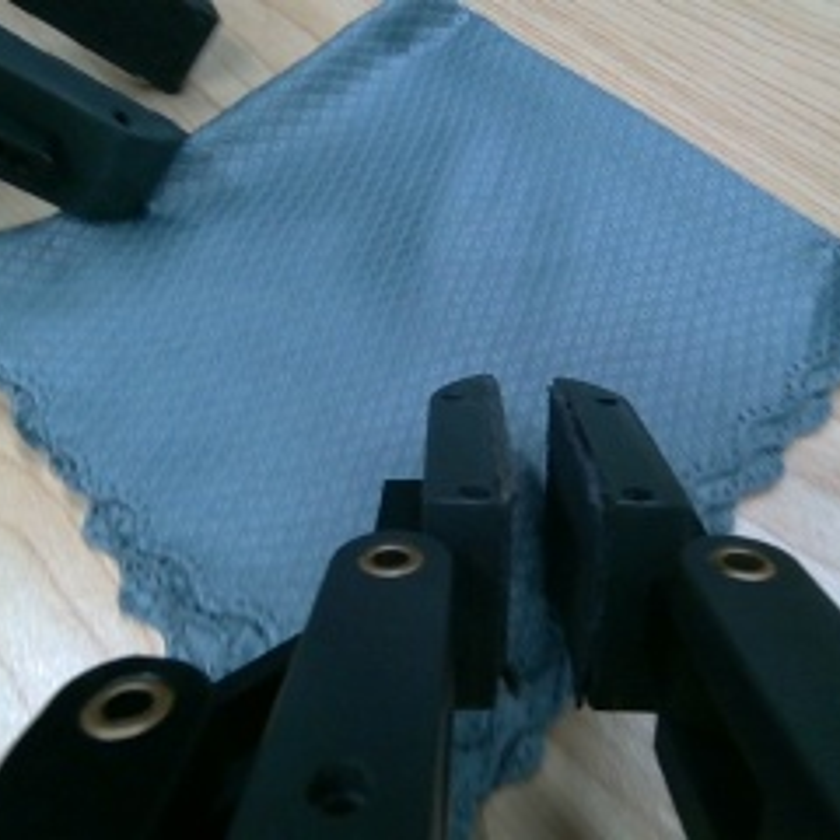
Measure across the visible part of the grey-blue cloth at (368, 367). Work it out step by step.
Actual span ≈ 12.2 cm
Endpoints: (90, 519), (729, 171)
Span in pixels = √((729 − 90)² + (519 − 171)²) = 728 px
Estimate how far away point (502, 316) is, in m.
0.12
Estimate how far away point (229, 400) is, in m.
0.11
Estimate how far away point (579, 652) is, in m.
0.08
